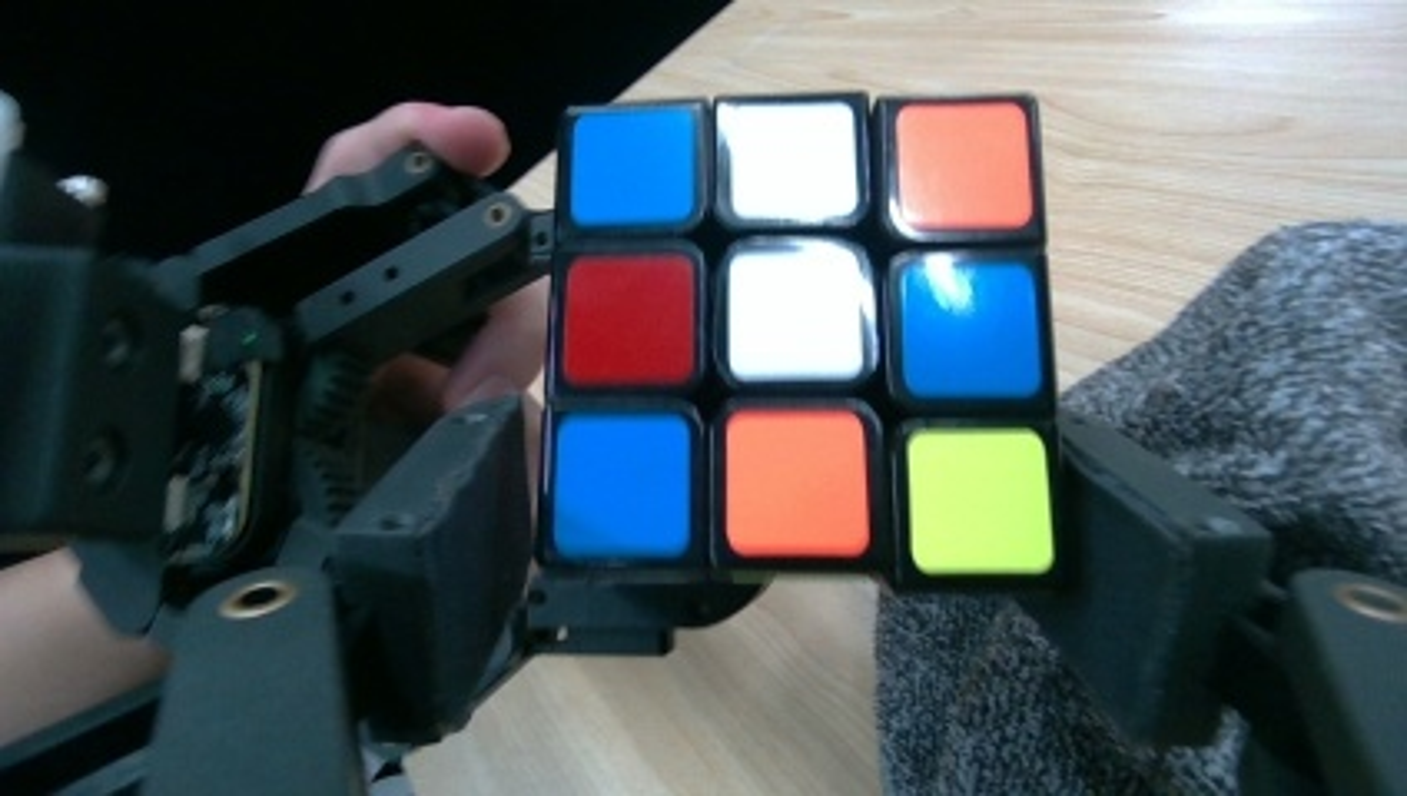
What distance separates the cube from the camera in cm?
roughly 7.8 cm
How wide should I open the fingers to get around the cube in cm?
roughly 1.6 cm
